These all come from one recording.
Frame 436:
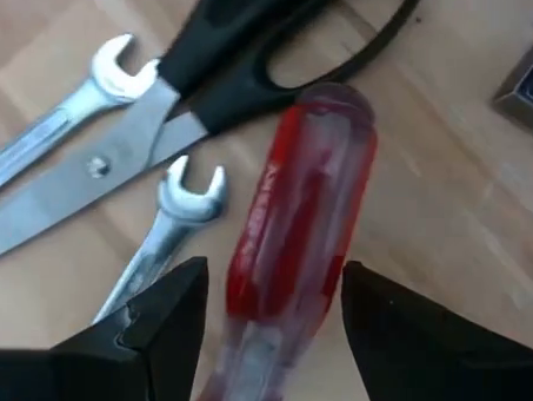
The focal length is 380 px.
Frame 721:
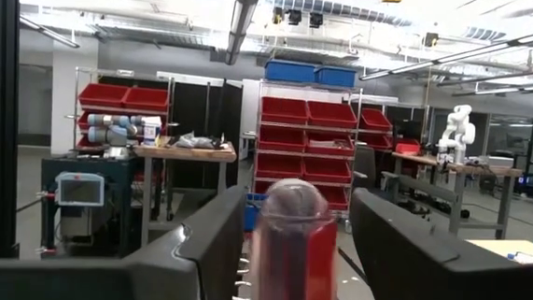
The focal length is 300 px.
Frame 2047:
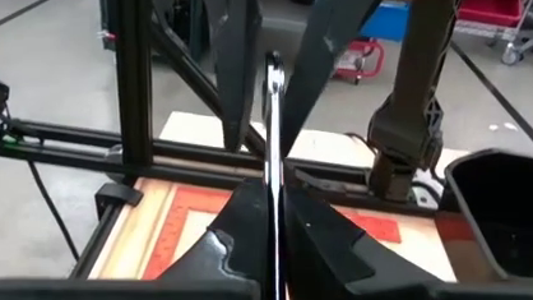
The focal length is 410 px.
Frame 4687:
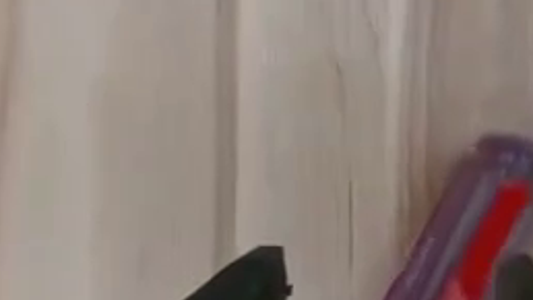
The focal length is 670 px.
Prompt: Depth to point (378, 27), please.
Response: 19.5 cm

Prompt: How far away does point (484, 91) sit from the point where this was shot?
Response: 19.1 cm

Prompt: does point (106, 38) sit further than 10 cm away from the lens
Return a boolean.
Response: true

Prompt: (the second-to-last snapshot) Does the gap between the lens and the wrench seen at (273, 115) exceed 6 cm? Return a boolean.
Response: true

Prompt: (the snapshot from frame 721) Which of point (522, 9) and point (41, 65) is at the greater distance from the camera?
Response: point (41, 65)

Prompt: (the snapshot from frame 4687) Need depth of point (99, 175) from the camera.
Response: 20.9 cm

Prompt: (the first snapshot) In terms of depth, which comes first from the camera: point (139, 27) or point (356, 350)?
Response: point (356, 350)

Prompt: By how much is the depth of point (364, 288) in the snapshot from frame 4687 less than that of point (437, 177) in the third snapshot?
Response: 44.0 cm

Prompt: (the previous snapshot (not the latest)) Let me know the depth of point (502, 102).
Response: 267.6 cm

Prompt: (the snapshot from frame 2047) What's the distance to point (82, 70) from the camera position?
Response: 230.9 cm

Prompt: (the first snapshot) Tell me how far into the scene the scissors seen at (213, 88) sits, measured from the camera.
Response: 12.1 cm

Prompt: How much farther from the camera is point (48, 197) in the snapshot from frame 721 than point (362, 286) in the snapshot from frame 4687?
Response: 193.0 cm

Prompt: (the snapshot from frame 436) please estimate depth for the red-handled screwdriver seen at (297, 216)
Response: 9.9 cm

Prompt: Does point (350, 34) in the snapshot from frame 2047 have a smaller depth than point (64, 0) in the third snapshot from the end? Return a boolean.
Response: true

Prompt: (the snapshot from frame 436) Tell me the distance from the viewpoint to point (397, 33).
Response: 12.5 cm

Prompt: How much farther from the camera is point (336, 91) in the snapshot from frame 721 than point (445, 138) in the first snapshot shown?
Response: 343.1 cm

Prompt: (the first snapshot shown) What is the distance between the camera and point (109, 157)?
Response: 12.4 cm

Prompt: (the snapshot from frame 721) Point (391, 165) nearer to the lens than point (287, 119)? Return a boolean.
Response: false

